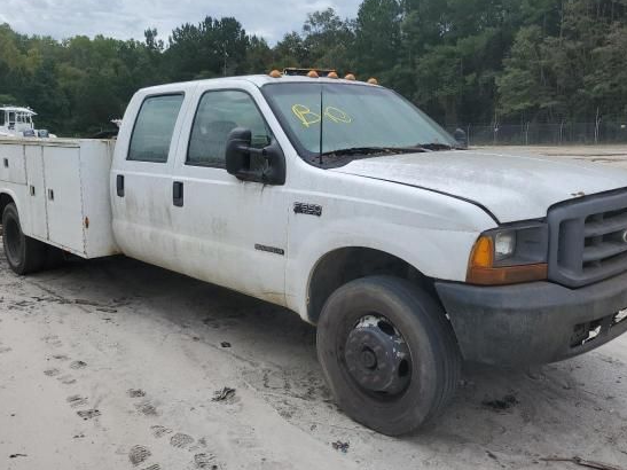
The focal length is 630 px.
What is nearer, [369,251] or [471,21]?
[369,251]

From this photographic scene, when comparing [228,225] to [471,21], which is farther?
[471,21]

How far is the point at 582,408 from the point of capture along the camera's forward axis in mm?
3784

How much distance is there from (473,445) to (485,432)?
6.6 inches

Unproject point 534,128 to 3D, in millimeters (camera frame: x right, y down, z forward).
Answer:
(17574, -8418, 50053)

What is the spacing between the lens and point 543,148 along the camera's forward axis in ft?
143

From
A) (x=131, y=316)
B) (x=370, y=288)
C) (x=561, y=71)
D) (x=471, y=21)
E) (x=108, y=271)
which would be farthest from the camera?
(x=471, y=21)

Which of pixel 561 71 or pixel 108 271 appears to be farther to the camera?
pixel 561 71

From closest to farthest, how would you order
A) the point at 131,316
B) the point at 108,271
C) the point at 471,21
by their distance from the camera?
the point at 131,316 < the point at 108,271 < the point at 471,21

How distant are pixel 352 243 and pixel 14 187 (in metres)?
4.85

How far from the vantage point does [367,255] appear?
3.72 m

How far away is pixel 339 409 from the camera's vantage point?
3.75 m

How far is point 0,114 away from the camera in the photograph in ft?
204

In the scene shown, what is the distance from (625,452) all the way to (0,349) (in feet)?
14.0

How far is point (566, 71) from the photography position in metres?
53.5

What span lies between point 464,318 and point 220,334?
258 cm

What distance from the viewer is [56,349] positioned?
4732mm

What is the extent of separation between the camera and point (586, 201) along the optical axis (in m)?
3.22

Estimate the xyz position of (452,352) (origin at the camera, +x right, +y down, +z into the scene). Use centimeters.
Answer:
(71, 60, 322)

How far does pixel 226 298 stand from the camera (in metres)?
6.03

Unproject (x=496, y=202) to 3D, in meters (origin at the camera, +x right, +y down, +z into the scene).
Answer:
(0.88, -0.16, 3.00)

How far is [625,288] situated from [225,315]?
334 cm

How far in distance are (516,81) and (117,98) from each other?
158 ft
